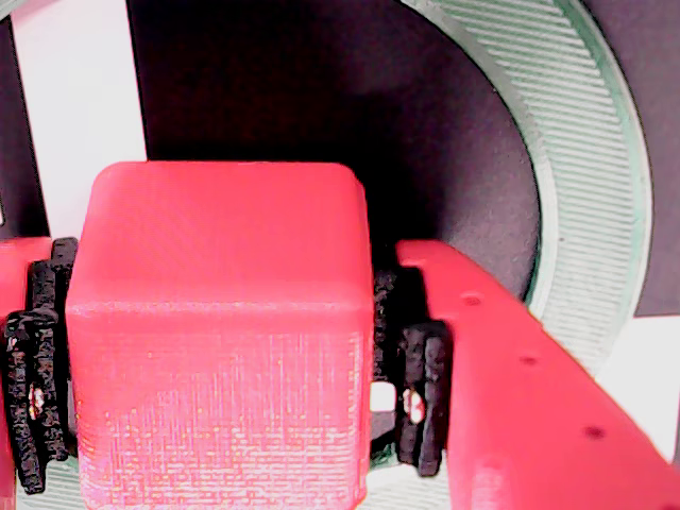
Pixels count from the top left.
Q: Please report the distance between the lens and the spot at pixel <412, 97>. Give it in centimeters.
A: Around 11.8 centimeters.
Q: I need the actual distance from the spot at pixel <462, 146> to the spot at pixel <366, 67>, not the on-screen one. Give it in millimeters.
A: Straight line: 22 millimeters.
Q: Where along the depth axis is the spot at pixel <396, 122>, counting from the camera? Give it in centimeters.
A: That's 12.0 centimeters.
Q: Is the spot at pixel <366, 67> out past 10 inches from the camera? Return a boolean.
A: False
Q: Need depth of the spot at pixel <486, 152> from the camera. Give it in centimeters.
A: The camera is 12.3 centimeters from the spot at pixel <486, 152>.
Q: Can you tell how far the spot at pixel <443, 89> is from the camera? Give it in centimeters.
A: Depth: 11.8 centimeters.
